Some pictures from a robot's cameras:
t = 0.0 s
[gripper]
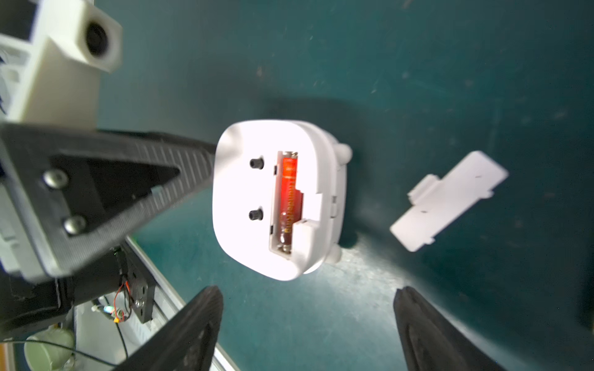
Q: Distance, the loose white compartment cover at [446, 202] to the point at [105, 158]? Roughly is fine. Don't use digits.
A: seventeen centimetres
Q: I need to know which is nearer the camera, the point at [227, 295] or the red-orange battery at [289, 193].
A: the red-orange battery at [289, 193]
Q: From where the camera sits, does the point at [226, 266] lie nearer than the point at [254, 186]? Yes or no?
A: no
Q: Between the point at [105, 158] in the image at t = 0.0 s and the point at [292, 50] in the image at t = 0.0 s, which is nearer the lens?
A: the point at [105, 158] in the image at t = 0.0 s
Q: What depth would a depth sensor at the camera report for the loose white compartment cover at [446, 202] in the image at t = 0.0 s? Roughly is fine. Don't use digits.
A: eleven centimetres
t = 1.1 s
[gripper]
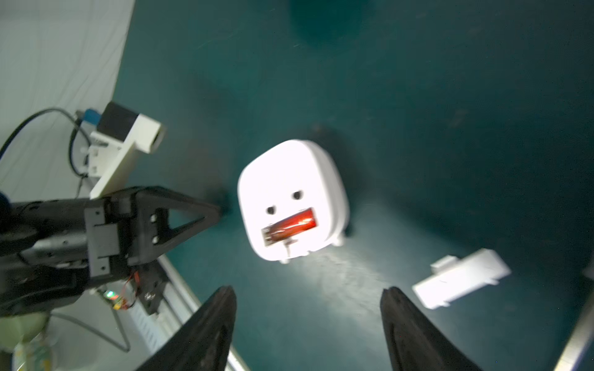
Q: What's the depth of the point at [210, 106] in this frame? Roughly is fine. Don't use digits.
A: twenty-nine centimetres
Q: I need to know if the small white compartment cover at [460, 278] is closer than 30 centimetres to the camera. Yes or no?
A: yes
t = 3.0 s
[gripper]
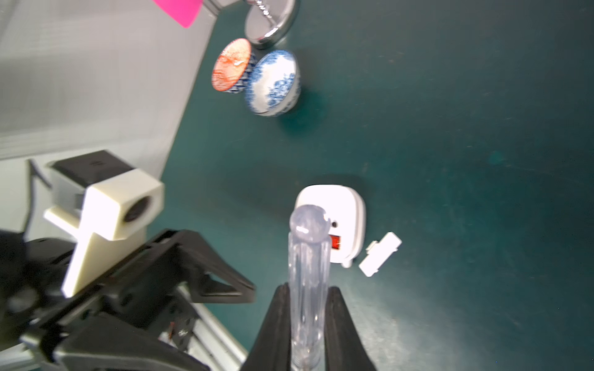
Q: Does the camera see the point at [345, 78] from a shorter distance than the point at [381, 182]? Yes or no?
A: no
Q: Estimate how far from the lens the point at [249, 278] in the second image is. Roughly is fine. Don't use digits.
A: twenty-four centimetres
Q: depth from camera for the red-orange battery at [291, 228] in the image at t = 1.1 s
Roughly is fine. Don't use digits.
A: eighteen centimetres
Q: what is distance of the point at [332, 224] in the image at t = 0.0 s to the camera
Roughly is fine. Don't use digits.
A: twelve centimetres
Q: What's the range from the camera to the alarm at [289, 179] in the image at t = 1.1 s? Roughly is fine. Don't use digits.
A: eighteen centimetres
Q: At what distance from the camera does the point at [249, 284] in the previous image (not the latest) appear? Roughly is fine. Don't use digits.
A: twenty-four centimetres
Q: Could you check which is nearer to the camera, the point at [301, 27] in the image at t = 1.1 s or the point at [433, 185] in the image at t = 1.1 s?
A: the point at [433, 185] in the image at t = 1.1 s
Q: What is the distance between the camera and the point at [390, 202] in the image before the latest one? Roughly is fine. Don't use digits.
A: eighteen centimetres
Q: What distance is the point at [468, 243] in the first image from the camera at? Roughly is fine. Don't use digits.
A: eleven centimetres
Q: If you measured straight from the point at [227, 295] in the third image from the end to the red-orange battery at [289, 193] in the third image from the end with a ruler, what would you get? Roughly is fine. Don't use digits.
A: fifteen centimetres
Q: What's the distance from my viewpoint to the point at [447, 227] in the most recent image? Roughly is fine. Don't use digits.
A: twenty-four centimetres
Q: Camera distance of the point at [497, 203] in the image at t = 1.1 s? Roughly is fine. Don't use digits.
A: fifteen centimetres
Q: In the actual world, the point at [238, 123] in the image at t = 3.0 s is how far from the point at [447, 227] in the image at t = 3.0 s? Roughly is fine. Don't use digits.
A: forty-four centimetres
